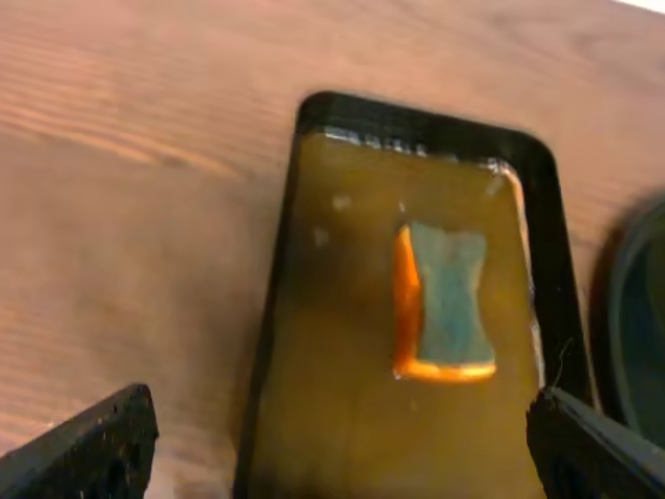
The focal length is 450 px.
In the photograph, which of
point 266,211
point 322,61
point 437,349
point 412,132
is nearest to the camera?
point 437,349

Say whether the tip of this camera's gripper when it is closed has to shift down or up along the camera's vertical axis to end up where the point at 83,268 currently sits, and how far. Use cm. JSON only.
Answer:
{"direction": "up", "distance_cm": 2.3}

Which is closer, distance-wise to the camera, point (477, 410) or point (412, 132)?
point (477, 410)

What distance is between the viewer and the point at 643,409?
0.923 ft

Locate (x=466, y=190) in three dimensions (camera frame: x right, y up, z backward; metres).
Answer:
(0.100, 0.044, -0.333)

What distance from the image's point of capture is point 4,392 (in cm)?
22.8

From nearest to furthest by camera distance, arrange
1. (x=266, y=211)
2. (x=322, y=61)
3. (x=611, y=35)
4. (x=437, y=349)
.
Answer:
(x=437, y=349), (x=266, y=211), (x=322, y=61), (x=611, y=35)

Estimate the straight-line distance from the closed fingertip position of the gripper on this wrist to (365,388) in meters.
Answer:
0.172

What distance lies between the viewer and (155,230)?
281 millimetres

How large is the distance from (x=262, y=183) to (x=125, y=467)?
0.786 ft

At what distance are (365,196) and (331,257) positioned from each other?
0.054 metres

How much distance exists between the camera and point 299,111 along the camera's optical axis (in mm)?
309

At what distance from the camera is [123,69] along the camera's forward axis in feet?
1.087

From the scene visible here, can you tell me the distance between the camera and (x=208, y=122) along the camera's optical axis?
325 millimetres

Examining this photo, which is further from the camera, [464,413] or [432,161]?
[432,161]

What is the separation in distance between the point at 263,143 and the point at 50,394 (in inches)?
7.90

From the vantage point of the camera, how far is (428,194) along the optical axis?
32.6cm

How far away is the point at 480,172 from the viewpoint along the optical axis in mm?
342

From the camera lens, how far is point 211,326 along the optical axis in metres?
0.261

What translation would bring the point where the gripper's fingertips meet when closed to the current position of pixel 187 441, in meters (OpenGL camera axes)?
(-0.076, -0.065, -0.138)

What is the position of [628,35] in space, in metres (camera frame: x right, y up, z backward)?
(0.317, 0.229, -0.470)

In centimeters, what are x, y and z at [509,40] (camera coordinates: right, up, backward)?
(17.1, 20.2, -42.9)

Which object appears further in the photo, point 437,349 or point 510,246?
point 510,246

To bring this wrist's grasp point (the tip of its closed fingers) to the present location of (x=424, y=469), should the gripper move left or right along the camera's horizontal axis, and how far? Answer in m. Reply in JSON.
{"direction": "right", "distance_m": 0.050}

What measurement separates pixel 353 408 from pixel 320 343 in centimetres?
4.1

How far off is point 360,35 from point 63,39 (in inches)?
9.22

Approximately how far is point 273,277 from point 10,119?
0.206 metres
